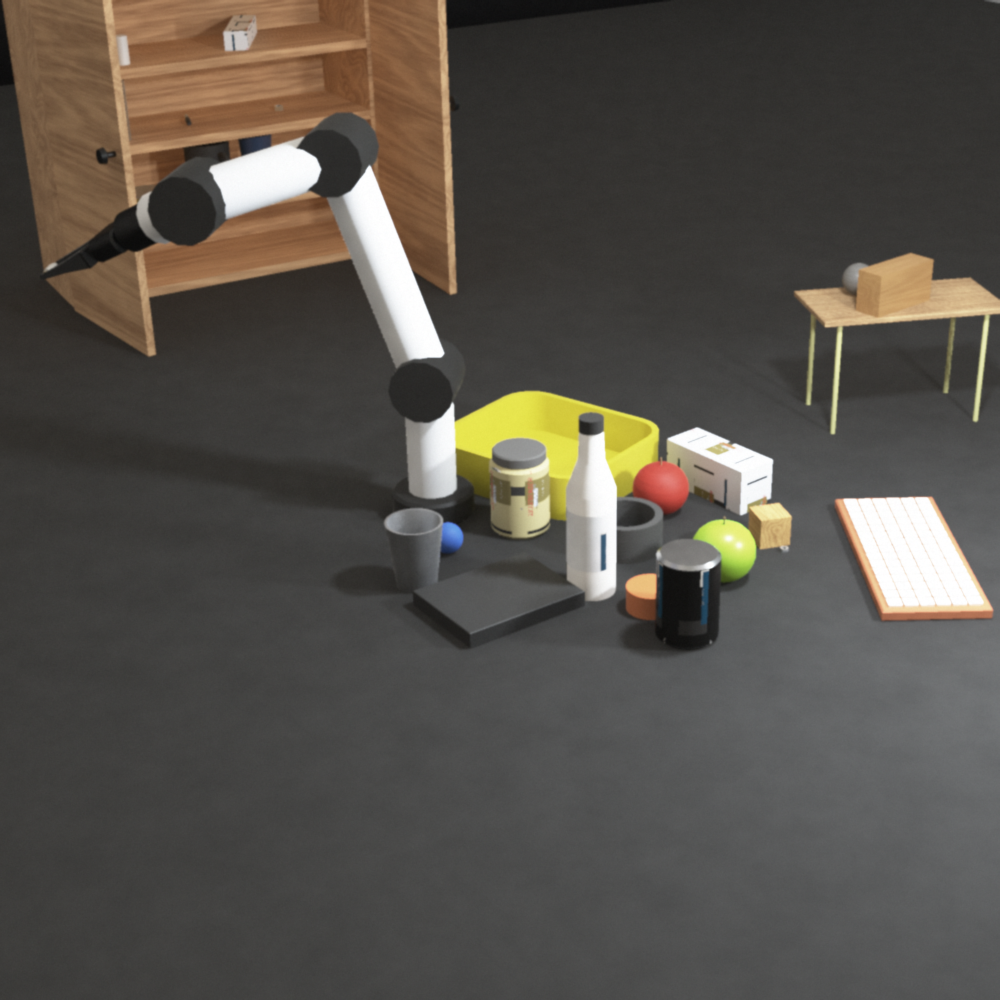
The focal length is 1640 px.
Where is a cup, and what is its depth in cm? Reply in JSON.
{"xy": [414, 547], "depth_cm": 198.3}
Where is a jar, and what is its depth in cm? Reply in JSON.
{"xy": [519, 488], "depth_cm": 210.3}
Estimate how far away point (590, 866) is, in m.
1.54
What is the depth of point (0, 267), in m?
3.24
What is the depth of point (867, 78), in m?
4.60
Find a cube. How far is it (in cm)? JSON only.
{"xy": [769, 525], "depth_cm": 209.0}
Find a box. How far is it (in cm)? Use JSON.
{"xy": [498, 599], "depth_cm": 196.1}
